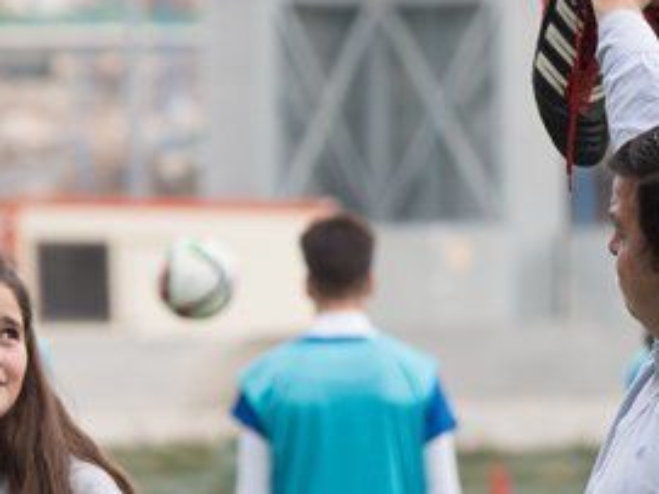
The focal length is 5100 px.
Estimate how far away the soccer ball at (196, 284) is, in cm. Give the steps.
Edges: (195, 237), (195, 322)
Physical span ≈ 27.9 cm
Span in the image = 322 − 237 = 85 px
Depth = focal length × physical span ÷ span in the image = 5100 × 27.9 ÷ 85 = 1674.0 cm
